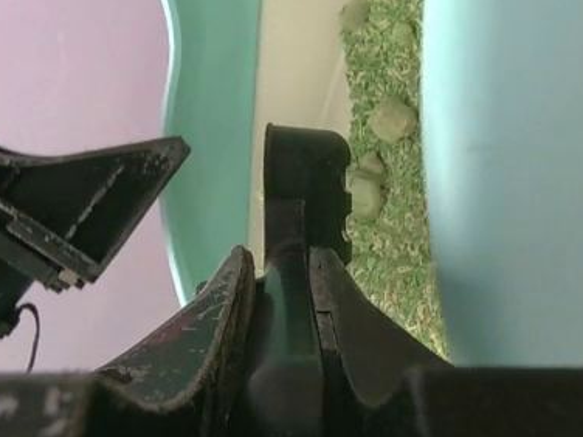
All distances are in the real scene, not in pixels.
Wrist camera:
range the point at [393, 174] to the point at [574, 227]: 24.8 cm.
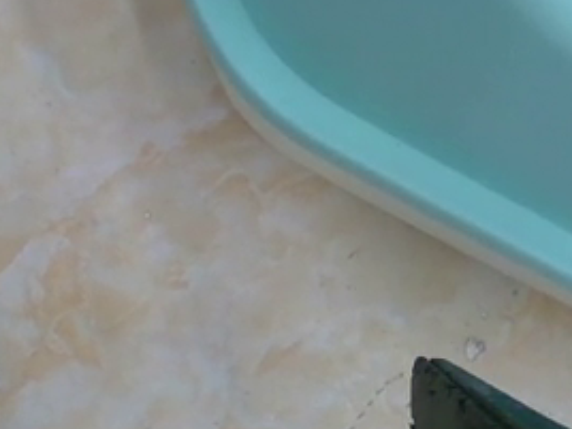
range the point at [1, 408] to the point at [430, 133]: 17.6 cm.
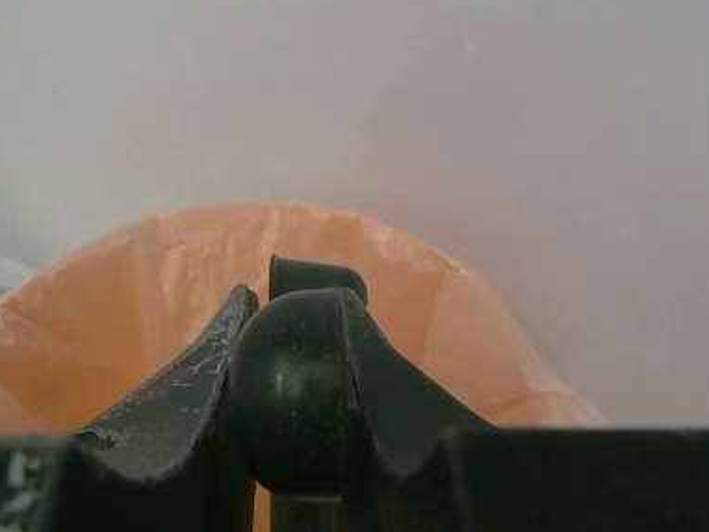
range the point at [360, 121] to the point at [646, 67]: 14.3 cm.
